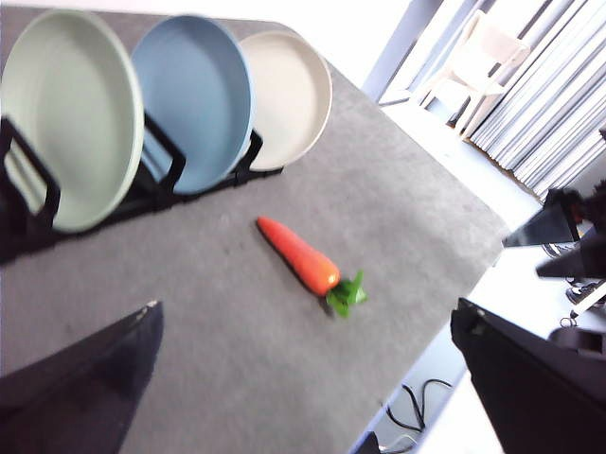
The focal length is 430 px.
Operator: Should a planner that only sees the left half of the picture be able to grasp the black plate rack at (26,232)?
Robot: yes
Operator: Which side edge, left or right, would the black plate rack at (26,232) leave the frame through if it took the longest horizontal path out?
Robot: right
